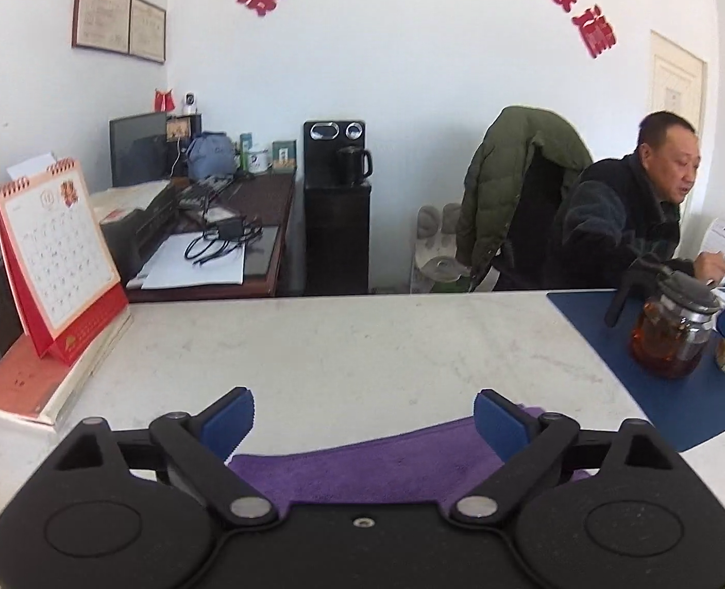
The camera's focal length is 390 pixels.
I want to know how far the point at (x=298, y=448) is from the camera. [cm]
About 35.8 cm

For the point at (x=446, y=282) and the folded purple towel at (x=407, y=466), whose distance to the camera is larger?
The point at (x=446, y=282)

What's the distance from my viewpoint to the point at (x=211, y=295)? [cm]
About 67.1 cm

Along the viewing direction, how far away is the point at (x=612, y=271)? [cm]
About 69.8 cm

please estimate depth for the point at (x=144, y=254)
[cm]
About 75.7 cm

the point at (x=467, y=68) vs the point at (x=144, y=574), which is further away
The point at (x=467, y=68)

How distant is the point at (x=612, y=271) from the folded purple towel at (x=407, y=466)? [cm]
About 64.6 cm

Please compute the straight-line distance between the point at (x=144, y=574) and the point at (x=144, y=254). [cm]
About 86.1 cm

